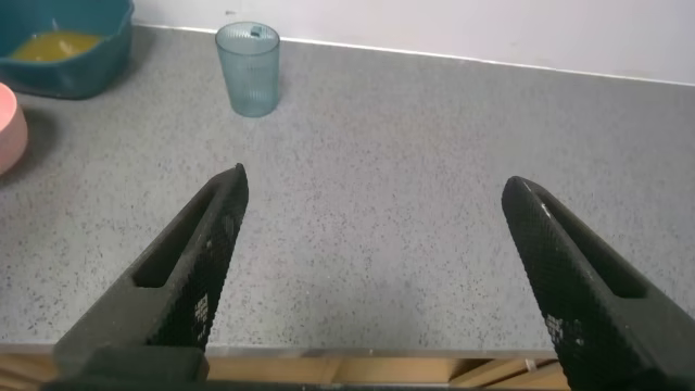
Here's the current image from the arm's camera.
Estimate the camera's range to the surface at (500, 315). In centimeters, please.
approximately 39.4 cm

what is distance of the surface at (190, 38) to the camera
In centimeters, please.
approximately 63.7 cm

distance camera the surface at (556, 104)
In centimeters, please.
approximately 65.1 cm

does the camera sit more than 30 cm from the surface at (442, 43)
yep

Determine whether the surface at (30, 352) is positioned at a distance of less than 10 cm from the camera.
nope

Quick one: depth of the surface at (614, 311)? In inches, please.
approximately 2.8 in

